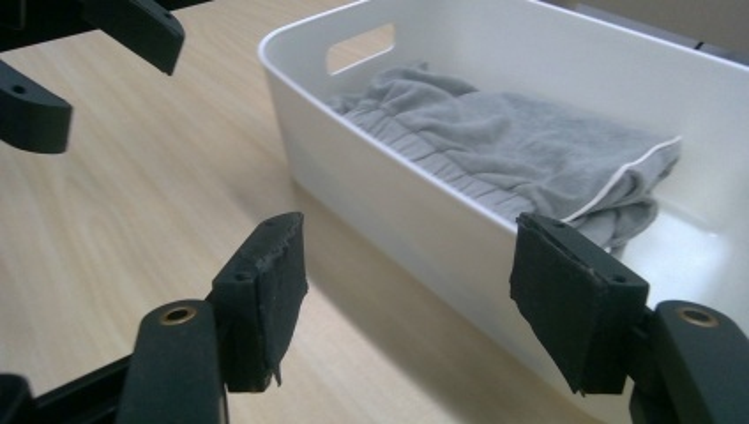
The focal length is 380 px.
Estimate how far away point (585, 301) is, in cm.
7.1
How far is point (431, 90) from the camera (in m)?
0.27
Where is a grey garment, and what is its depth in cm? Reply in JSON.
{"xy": [534, 156], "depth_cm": 25.7}
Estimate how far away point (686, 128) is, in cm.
24.4
